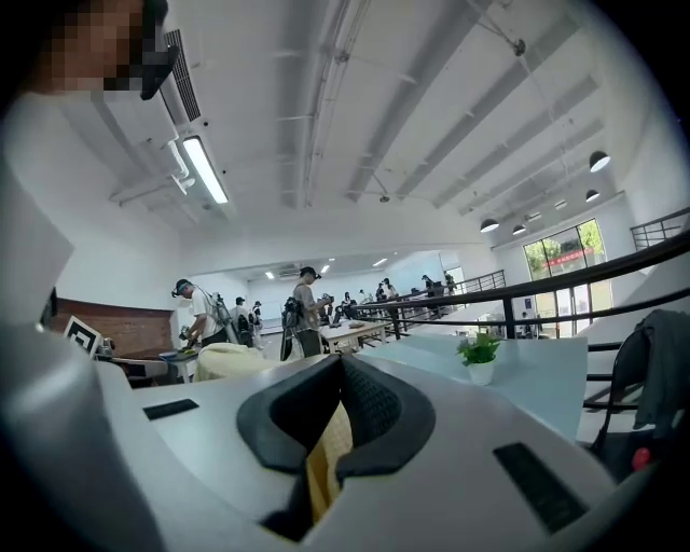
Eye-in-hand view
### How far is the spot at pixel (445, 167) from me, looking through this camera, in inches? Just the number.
123.4

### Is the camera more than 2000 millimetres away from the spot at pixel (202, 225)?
Yes.

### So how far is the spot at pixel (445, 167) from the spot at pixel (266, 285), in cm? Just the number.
617.0

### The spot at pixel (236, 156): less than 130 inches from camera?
Yes.

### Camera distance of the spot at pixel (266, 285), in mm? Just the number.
5177

